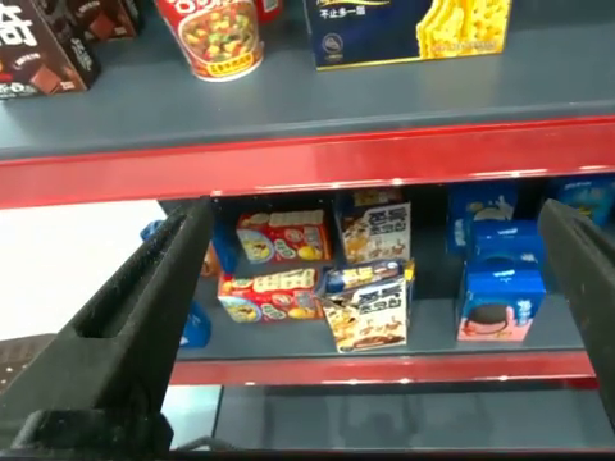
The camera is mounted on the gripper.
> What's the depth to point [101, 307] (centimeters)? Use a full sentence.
The estimated depth of point [101, 307] from the camera is 9.1 cm.
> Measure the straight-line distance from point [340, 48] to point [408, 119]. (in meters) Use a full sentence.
The distance of point [340, 48] from point [408, 119] is about 0.094 m.
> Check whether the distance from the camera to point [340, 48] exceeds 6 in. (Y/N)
Y
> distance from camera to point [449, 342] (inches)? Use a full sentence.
The distance from the camera to point [449, 342] is 23.3 in.
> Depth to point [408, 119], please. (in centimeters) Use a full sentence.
Point [408, 119] has a depth from the camera of 29.3 cm.
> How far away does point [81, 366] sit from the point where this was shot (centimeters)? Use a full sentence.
Looking through the camera, point [81, 366] is about 7.8 cm away.
